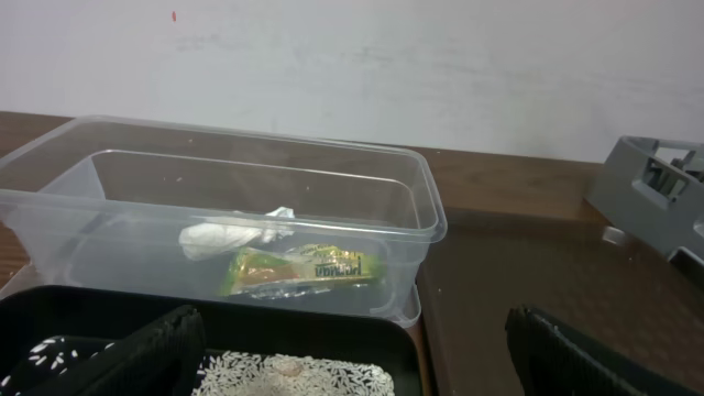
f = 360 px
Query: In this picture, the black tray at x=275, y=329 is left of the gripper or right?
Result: left
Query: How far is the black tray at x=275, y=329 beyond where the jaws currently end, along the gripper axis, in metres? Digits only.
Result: 0.113
